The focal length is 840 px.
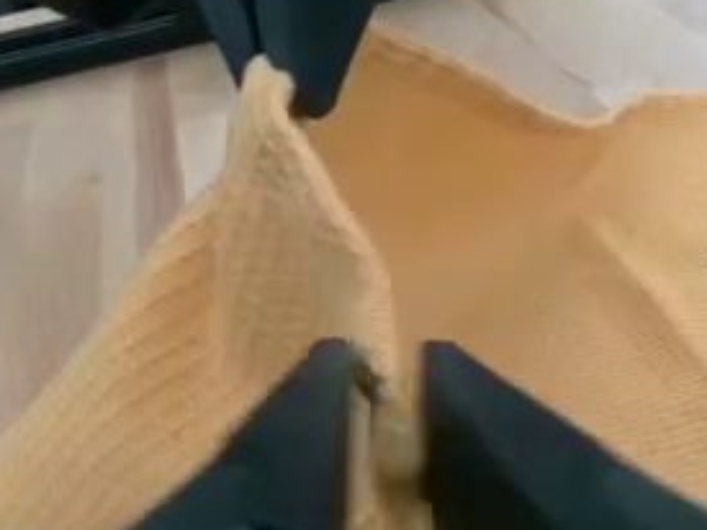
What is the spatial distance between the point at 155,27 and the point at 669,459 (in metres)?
0.481

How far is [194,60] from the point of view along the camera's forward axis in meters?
0.593

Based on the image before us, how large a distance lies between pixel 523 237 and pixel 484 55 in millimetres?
205

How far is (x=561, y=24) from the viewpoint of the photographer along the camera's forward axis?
1.826 feet

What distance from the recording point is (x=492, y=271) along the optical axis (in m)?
0.354

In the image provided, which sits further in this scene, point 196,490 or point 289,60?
point 289,60

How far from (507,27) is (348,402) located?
520mm

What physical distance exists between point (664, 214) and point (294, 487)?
1.111 ft

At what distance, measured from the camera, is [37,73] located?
1.976 feet

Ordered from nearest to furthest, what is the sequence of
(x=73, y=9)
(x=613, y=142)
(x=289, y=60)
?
(x=289, y=60)
(x=73, y=9)
(x=613, y=142)

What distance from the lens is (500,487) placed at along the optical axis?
2.99 inches

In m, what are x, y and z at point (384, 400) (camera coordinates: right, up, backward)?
(0.003, -0.016, -0.100)

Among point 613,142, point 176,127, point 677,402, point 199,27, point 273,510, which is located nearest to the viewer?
point 273,510

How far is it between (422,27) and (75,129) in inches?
9.83

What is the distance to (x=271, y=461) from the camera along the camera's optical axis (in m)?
0.071

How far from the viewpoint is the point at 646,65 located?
0.491 meters

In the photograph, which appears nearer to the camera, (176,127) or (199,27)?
(176,127)

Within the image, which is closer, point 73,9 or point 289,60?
point 289,60

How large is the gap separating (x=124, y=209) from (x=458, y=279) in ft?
0.634

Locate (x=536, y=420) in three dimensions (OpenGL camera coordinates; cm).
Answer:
(1.7, -1.5, -8.2)

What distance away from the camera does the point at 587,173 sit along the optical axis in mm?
400

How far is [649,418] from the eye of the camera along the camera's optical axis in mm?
287

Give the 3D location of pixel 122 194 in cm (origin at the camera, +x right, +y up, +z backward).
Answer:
(-12.9, 3.9, -45.5)
